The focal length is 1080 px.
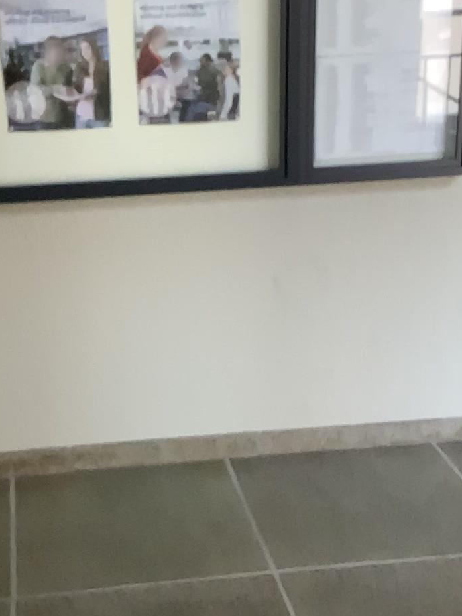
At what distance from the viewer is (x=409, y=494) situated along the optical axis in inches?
127

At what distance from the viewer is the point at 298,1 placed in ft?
9.99

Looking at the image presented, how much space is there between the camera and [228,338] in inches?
132

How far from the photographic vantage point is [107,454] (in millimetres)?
3370

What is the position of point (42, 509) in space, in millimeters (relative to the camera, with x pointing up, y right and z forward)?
(-582, -546, 3109)

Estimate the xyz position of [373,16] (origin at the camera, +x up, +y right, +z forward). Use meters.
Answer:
(0.84, 0.41, 3.12)

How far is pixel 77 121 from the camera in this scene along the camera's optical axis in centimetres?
305

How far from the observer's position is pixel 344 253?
3342 millimetres

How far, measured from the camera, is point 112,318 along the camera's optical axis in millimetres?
3267

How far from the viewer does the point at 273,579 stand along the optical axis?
2.79 metres

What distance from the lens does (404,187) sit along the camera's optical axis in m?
3.32

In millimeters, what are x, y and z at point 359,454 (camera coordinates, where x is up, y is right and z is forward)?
(-458, 401, 3449)
